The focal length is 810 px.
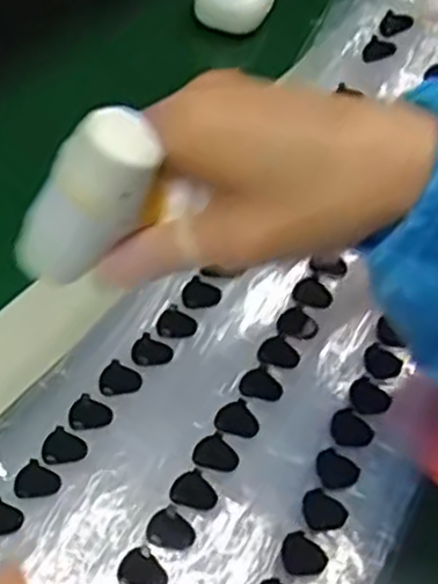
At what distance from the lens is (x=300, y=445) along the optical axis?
0.329 meters

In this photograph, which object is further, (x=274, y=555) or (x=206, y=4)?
(x=206, y=4)

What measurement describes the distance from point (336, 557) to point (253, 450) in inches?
2.03

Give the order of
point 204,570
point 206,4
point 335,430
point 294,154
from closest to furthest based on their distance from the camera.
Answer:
point 294,154
point 204,570
point 335,430
point 206,4

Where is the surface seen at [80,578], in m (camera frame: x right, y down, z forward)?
(-0.049, 0.102, 0.276)

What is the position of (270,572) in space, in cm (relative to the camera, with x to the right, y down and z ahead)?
(1.9, 10.3, 29.1)

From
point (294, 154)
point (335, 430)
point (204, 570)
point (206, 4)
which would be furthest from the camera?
point (206, 4)

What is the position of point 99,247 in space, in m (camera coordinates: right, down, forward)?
(-0.038, -0.014, 0.260)

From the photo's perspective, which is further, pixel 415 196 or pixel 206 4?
pixel 206 4

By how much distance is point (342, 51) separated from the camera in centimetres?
47.1

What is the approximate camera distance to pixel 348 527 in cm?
31.4

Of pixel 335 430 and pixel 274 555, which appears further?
pixel 335 430

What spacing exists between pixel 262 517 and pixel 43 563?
0.274ft

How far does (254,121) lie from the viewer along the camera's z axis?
0.251m

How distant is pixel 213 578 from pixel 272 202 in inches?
5.35

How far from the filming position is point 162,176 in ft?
0.860

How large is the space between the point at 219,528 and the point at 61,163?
14.6cm

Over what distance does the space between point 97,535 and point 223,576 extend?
0.157 ft

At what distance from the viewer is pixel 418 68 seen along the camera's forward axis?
45.4 cm

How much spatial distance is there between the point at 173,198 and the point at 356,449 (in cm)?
13.5

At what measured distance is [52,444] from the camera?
312 mm

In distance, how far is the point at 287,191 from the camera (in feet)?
0.807

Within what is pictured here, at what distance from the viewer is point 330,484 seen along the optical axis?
0.321 meters
